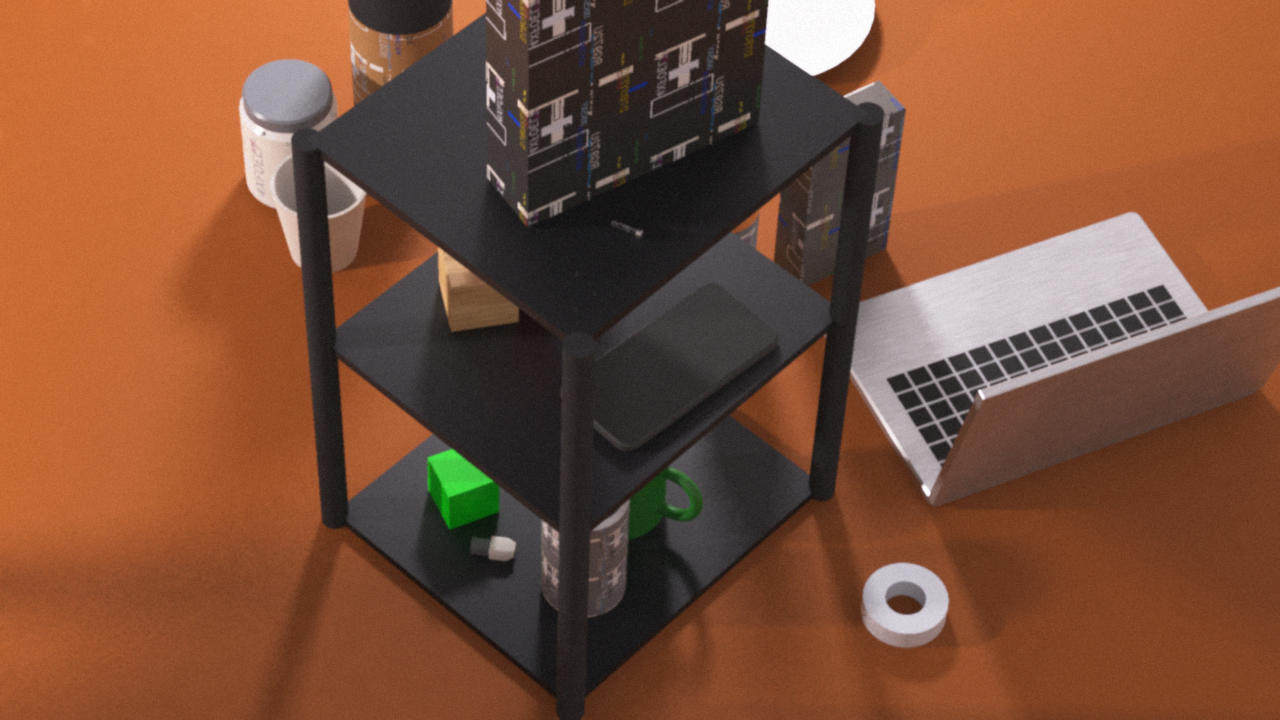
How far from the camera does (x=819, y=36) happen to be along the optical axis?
2851 mm

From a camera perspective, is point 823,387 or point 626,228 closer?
point 626,228

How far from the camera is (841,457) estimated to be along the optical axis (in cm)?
255.7

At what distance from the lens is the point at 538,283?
2.086 meters

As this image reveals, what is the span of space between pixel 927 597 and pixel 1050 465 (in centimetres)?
18.1

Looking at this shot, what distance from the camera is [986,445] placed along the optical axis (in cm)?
244.7

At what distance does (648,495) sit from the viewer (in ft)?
8.049

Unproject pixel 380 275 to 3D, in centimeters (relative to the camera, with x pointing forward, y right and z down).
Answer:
(266.3, -21.9, -7.1)

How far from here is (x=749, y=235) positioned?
2567mm

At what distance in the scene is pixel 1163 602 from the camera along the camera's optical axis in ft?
8.125

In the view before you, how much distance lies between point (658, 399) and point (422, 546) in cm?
28.7

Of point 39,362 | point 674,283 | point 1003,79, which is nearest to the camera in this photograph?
point 674,283

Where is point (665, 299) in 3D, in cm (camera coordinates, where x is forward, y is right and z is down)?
(236.2, 1.9, -4.5)

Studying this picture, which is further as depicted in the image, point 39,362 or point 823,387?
point 39,362

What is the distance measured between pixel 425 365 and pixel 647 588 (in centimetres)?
27.8

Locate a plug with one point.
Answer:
(494, 548)

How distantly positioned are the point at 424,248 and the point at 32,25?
44.4 cm

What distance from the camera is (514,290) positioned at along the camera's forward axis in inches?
81.95
